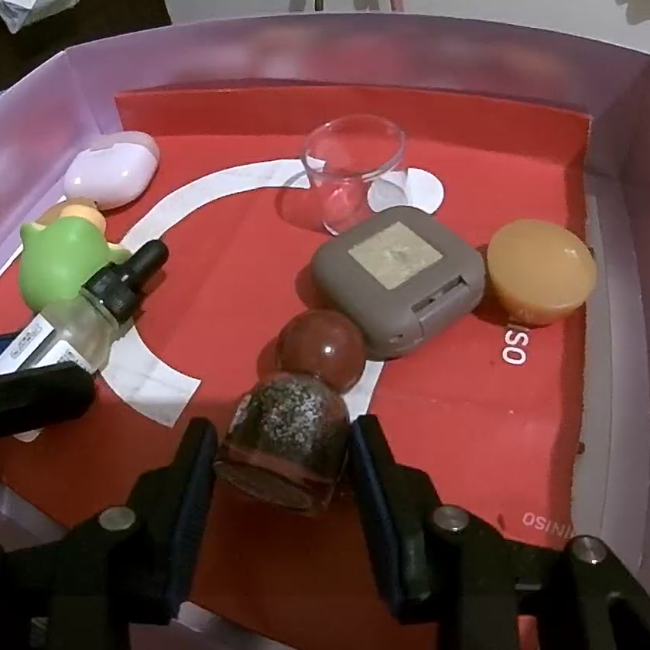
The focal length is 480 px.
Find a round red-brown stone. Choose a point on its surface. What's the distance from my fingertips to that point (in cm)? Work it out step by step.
Where the fingertips would meet: pixel (285, 439), depth ≈ 12.9 cm
Round red-brown stone: pixel (322, 349), depth ≈ 12.7 cm
Ahead = object depth - fingertip depth = 12.7 - 12.9 = -0.2 cm
Right of the fingertips ≈ 1.0 cm
Down from the fingertips ≈ -2.6 cm
Total distance = √(ahead² + right² + down²) = √((-0.2)² + 1.0² + (-2.6)²) = 2.8 cm
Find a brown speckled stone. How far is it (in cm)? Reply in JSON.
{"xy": [286, 446], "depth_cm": 10.3}
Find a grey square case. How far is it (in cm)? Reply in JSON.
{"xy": [395, 275], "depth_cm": 14.1}
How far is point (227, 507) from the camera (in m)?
0.12
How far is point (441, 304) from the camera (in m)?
0.13
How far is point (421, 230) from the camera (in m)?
0.15
